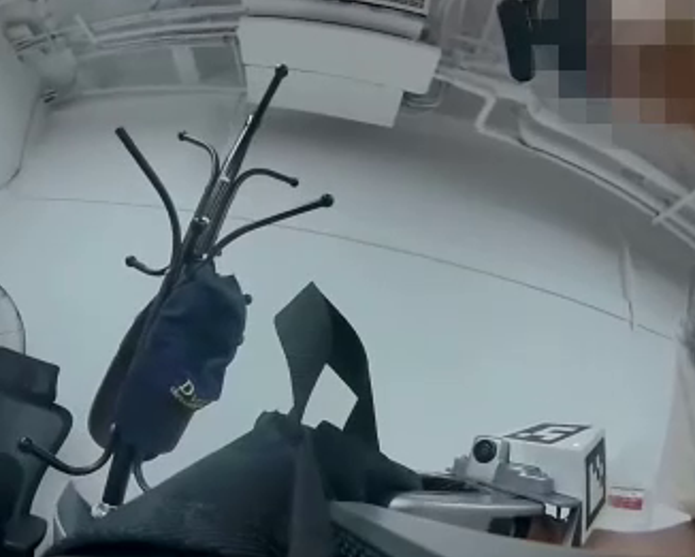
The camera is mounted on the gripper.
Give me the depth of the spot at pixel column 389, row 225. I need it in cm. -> 171.6 cm
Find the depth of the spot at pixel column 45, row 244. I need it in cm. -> 145.1 cm
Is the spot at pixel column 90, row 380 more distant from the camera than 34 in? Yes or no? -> Yes
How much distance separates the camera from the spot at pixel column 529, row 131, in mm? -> 1631 mm
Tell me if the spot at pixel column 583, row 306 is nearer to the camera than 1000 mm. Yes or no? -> No
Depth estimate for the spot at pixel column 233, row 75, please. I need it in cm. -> 202.5 cm
